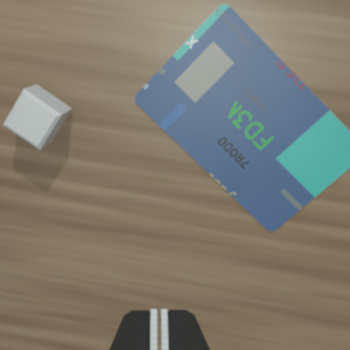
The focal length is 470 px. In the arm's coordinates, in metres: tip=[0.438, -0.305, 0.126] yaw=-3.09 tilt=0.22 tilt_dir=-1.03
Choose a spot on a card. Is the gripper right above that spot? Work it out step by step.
Card: at (249, 120)
Where the gripper would land: (182, 177)
Offset right in the image ≈ 0.028 m
Offset up in the image ≈ 0.026 m
Image right, in the arm's axes = (cos(yaw), sin(yaw)) = (cos(-3.09), sin(-3.09)) = (-0.999, -0.052)
Image up, in the arm's axes = (-sin(yaw), cos(yaw)) = (0.052, -0.999)
Move = offset right × image right + offset up × image up = 0.028 × (-0.999, -0.052) + 0.026 × (0.052, -0.999) = (-0.027, -0.027) m
Target = tip + move = (0.438, -0.305) + (-0.027, -0.027) = (0.411, -0.332) m
Distance to move = √((-0.027)² + (-0.027)²) = 0.038 m
Lined up (within 0.02 m)? 0.038 ≥ 0.02, so no
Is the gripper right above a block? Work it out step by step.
Block: at (36, 116)
Where the gripper would land: (182, 177)
Offset right in the image ≈ -0.058 m
Offset up in the image ≈ 0.030 m
Image right, in the arm's axes = (cos(yaw), sin(yaw)) = (cos(-3.09), sin(-3.09)) = (-0.999, -0.052)
Image up, in the arm's axes = (-sin(yaw), cos(yaw)) = (0.052, -0.999)
Move = offset right × image right + offset up × image up = -0.058 × (-0.999, -0.052) + 0.030 × (0.052, -0.999) = (0.060, -0.027) m
Target = tip + move = (0.438, -0.305) + (0.060, -0.027) = (0.498, -0.332) m
Distance to move = √(0.060² + (-0.027)²) = 0.066 m
Lined up (within 0.02 m)? 0.066 ≥ 0.02, so no
